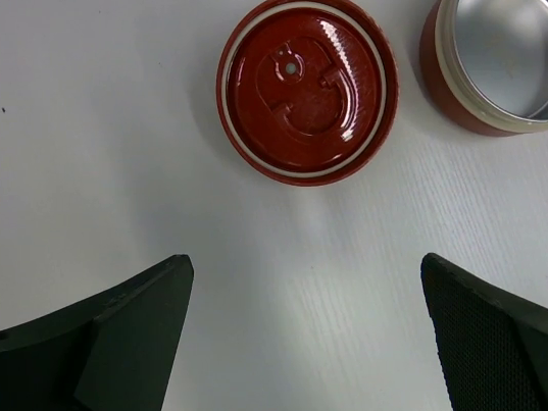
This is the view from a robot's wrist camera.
Prompt: aim check on the red lid at (x=307, y=87), tolerance 3 cm
True or false?
Response: true

Prompt: In the left-right direction, how far is the empty tin at (x=525, y=39) from the fingers? Tell me briefly.
Response: That's 15.6 cm right.

Prompt: how far till the fingertips are even with the empty tin at (x=525, y=39)
Tell me briefly.
Response: Approximately 19.3 cm.

Prompt: How far ahead of the fingertips is the red lid at (x=307, y=87), measured along the gripper's pointing direction? Tell me briefly.
Response: About 14.5 cm.

